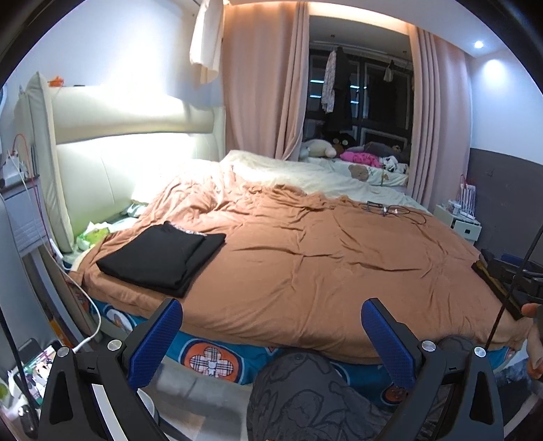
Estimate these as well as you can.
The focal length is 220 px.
<question>Report the depth value at point column 304, row 161. [metres] Format: JSON</question>
<answer>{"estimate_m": 1.87}</answer>
<question>Tell me how far into the scene point column 433, row 323 sits, measured from the camera. [metres] Format: JSON</question>
<answer>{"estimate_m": 0.35}</answer>
<question>Could you estimate how far point column 443, row 158 is from the camera in metres? Format: JSON</question>
<answer>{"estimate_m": 1.45}</answer>
<question>Can you tell if point column 220, row 128 is closer to the camera than point column 383, row 199? Format: JSON</question>
<answer>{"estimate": false}</answer>
<question>Straight-line distance, point column 383, row 199 to point column 317, row 208 in metres? Format: JSON</question>
<answer>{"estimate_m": 0.65}</answer>
<question>Find which of point column 327, row 248 and point column 317, row 208 lies farther from the camera. Format: JSON</question>
<answer>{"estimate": "point column 317, row 208"}</answer>
<question>What distance is there between point column 220, row 128 and point column 433, row 323 in metres? Format: JSON</question>
<answer>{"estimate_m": 1.94}</answer>
<question>Point column 304, row 161 is how far from point column 443, row 158 in metres? Format: JSON</question>
<answer>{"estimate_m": 1.34}</answer>
